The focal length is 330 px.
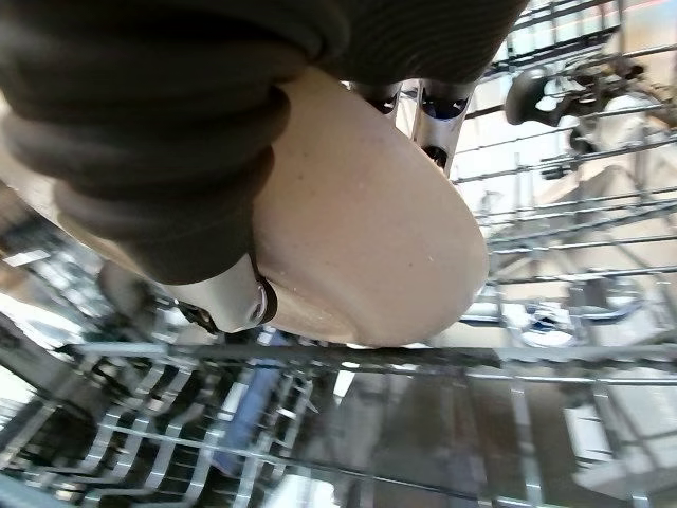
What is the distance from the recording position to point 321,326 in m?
0.104

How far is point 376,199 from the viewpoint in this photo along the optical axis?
0.244 feet

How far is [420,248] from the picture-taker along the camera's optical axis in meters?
0.080

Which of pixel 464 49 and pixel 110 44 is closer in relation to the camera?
pixel 110 44

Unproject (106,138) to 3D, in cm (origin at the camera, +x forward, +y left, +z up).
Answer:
(4.4, 2.8, 1.7)

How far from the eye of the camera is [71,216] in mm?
54

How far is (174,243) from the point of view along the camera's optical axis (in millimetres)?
60

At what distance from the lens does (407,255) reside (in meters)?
0.081

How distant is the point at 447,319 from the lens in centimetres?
9.3

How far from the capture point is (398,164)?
72 mm

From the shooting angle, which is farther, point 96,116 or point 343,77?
point 343,77

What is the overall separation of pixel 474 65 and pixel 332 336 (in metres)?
0.079

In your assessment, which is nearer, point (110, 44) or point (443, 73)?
point (110, 44)

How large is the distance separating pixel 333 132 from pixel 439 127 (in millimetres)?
49

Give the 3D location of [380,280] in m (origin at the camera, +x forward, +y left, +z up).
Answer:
(0.084, -0.014, -0.003)

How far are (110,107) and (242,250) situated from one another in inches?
1.40

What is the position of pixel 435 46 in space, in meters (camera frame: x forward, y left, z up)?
(0.063, -0.021, 0.042)

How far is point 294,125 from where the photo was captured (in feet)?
0.225

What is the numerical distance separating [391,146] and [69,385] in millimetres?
212

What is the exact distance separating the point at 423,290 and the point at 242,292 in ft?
0.151

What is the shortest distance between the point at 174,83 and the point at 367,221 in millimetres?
46
